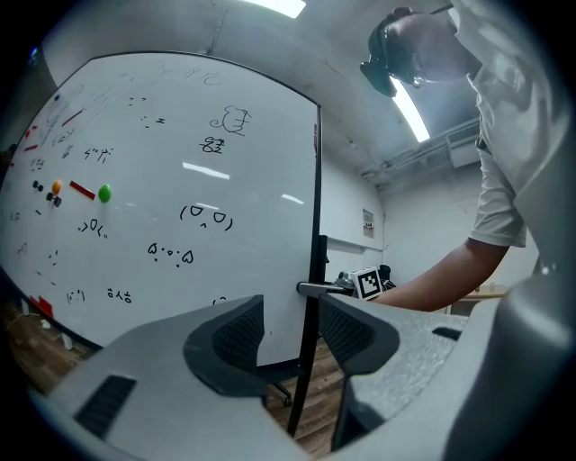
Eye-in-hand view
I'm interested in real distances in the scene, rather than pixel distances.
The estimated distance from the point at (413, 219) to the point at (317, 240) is 326.1 cm.
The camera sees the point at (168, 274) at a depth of 17.9 cm.
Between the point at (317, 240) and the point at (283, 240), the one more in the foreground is the point at (283, 240).
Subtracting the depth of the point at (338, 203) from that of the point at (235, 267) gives -197.7 cm.
